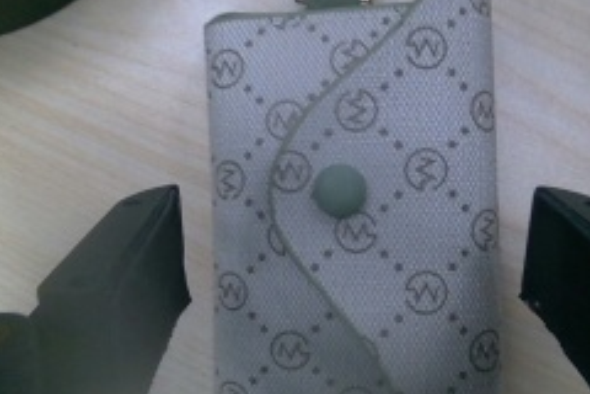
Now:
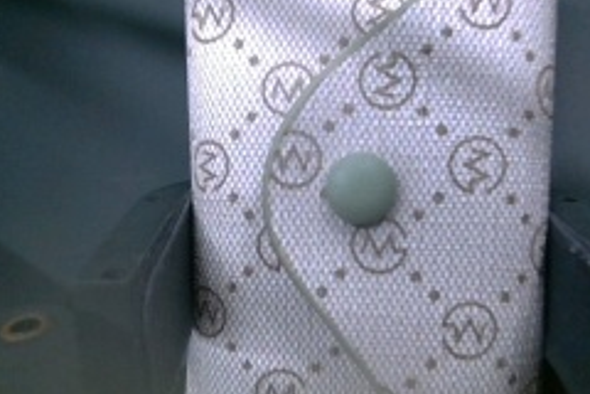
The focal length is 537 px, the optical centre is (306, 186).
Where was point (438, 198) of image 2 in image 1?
moved
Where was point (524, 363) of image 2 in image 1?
moved
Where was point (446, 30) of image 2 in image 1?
moved
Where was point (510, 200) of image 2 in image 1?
moved
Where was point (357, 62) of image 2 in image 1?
moved
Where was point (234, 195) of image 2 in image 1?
moved
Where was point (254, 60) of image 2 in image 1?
moved
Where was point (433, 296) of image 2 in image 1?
moved
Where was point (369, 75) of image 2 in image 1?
moved
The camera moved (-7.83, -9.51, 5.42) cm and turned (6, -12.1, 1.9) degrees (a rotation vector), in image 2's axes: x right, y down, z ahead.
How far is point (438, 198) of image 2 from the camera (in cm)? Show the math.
In image 1: it moved, so can't triangulate
Depth ≈ 7.7 cm
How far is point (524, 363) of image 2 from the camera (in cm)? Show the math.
In image 1: it moved, so can't triangulate
Depth ≈ 8.0 cm
